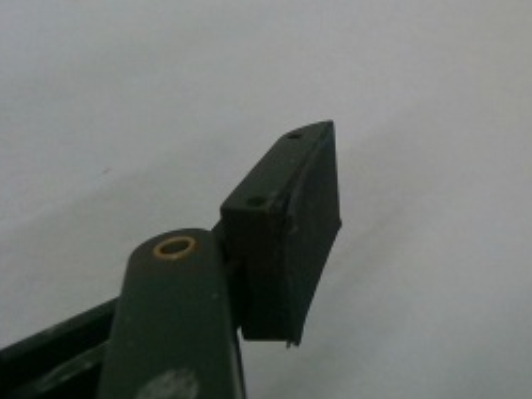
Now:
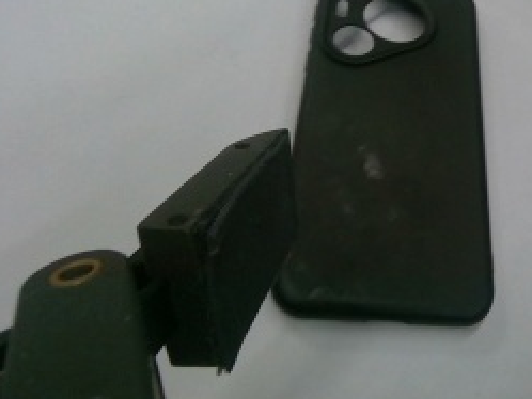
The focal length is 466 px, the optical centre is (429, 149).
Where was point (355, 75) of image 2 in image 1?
out of view
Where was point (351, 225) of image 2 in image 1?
out of view
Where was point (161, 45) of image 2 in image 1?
out of view
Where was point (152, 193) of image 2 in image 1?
out of view
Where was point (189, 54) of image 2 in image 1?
out of view
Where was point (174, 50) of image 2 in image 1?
out of view
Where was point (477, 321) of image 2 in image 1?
out of view
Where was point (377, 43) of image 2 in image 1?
out of view
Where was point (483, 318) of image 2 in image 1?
out of view
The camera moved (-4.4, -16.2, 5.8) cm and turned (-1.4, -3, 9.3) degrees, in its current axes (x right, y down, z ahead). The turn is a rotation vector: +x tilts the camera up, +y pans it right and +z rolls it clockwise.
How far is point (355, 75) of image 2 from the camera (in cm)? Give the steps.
Same point in image 1: out of view, so can't triangulate
Estimated depth ≈ 19.6 cm
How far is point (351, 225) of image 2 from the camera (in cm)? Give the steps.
Same point in image 1: out of view, so can't triangulate
Estimated depth ≈ 16.5 cm
